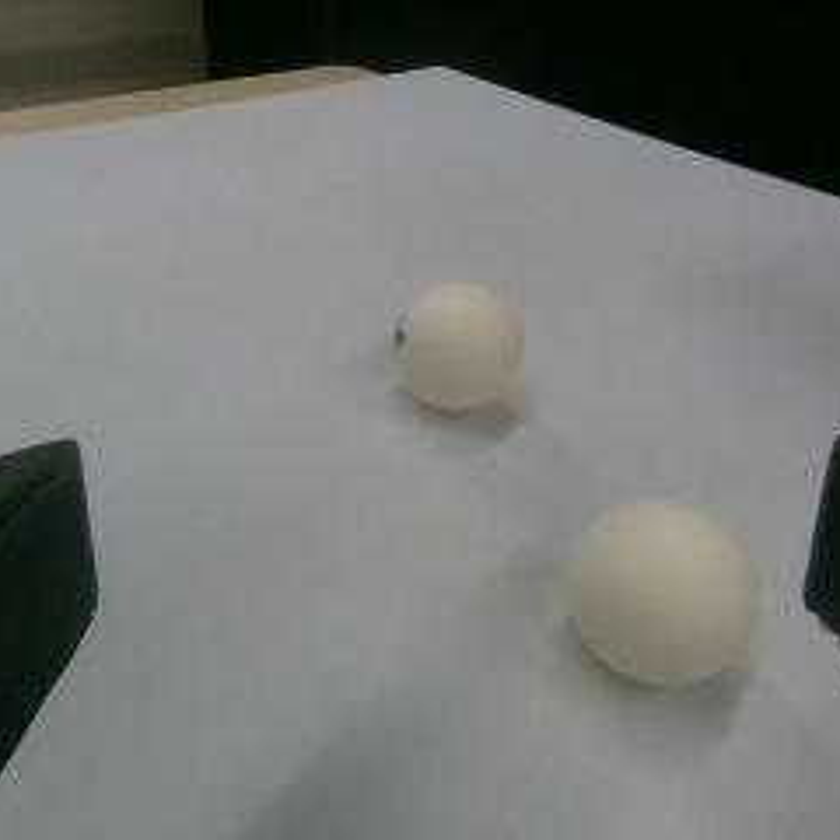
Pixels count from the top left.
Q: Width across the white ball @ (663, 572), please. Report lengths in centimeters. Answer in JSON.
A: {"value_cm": 3.8}
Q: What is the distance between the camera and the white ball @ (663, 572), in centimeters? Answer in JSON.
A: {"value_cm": 15.4}
